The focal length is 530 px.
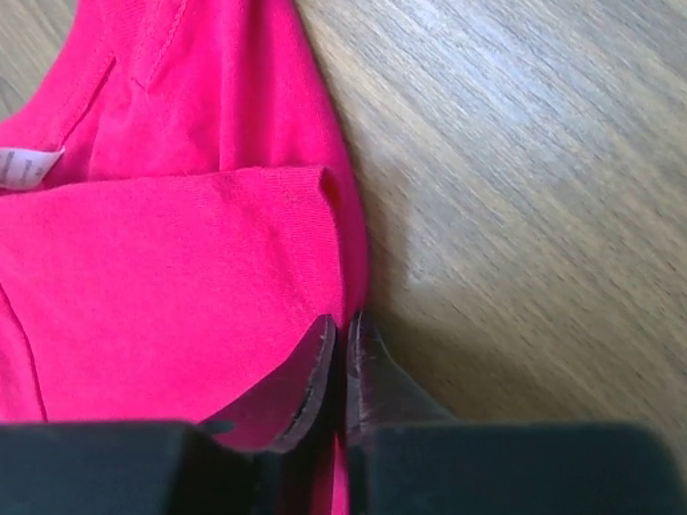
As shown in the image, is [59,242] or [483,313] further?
[59,242]

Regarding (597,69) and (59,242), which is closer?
(597,69)

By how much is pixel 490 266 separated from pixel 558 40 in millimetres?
54

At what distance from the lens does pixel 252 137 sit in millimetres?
156

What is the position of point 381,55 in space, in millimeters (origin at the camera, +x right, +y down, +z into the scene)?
(10, -53, 137)

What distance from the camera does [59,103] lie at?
0.21 meters

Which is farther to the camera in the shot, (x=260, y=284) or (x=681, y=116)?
(x=260, y=284)

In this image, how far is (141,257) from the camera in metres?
0.19

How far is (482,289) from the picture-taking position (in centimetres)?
13.1

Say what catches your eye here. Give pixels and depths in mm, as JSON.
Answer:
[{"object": "red cloth", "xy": [173, 262], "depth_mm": 179}, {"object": "white neck label", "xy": [0, 172], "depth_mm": 211}]

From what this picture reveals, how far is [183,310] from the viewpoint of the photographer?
0.598 ft

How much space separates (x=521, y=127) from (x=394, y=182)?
3.5 cm

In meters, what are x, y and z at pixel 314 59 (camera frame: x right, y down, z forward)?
(-0.008, -0.056, 0.148)

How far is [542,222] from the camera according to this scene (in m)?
0.12

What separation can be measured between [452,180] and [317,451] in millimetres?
74

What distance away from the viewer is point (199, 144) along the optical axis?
167 mm

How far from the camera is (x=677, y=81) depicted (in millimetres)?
104

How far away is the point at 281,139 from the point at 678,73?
0.324 ft
